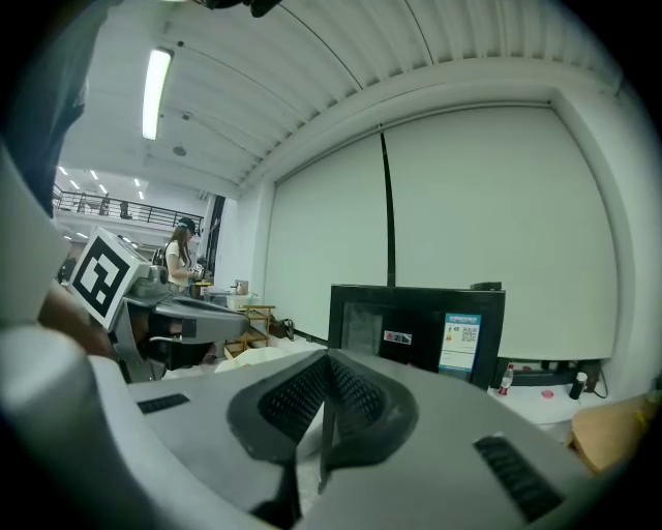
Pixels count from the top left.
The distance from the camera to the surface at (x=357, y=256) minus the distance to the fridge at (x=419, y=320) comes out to 1.00 m.
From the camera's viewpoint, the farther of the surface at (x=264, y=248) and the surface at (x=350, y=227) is the surface at (x=264, y=248).
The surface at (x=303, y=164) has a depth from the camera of 1.79 m.
